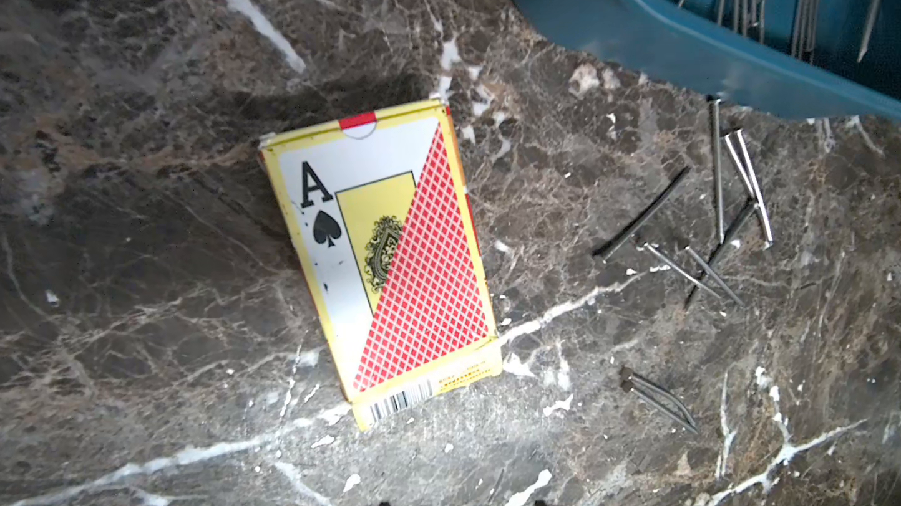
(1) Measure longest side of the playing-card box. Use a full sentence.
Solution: End to end, the playing-card box spans about 10.2 centimetres.
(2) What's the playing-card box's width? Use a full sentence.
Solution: In reality, the playing-card box is 6.4 centimetres wide.
